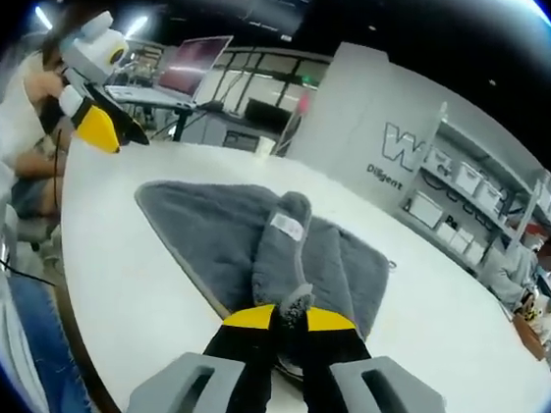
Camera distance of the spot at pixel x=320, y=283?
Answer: The camera is 22.2 cm from the spot at pixel x=320, y=283.
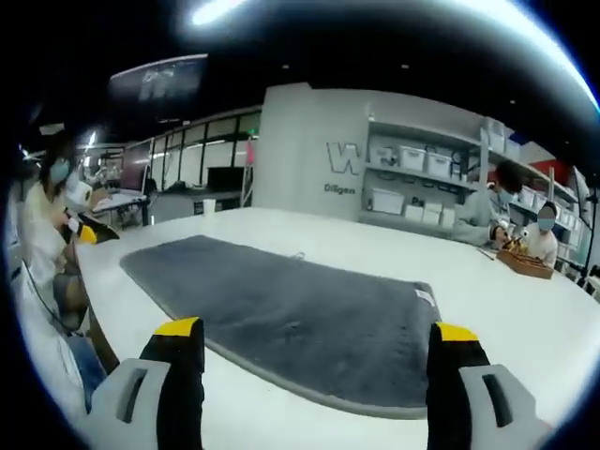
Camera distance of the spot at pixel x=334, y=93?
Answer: The camera is 245.6 cm from the spot at pixel x=334, y=93.
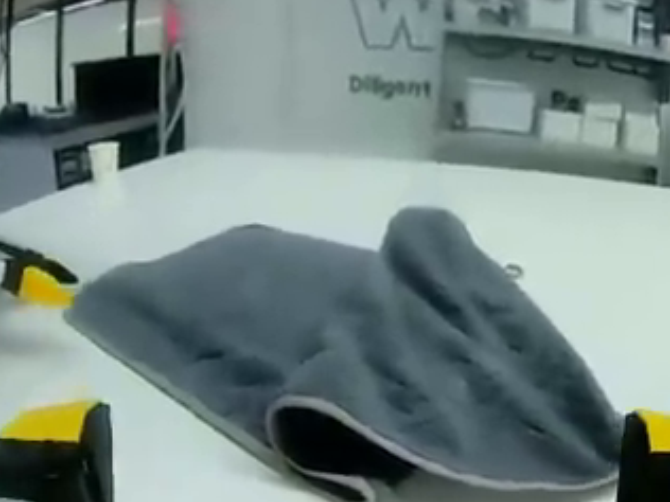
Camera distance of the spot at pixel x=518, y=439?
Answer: The camera is 25.3 cm from the spot at pixel x=518, y=439.
